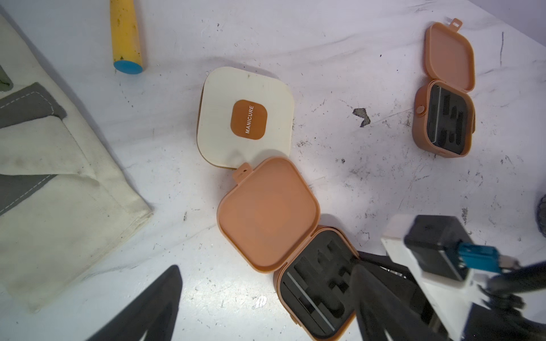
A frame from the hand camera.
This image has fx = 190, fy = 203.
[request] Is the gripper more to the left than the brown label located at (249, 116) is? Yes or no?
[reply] no
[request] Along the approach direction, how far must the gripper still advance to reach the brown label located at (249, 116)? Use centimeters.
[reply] 15.9
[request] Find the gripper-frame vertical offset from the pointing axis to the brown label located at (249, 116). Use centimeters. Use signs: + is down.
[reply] -3.8
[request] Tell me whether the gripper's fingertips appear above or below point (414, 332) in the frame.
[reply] above
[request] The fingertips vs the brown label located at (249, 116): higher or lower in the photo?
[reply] lower
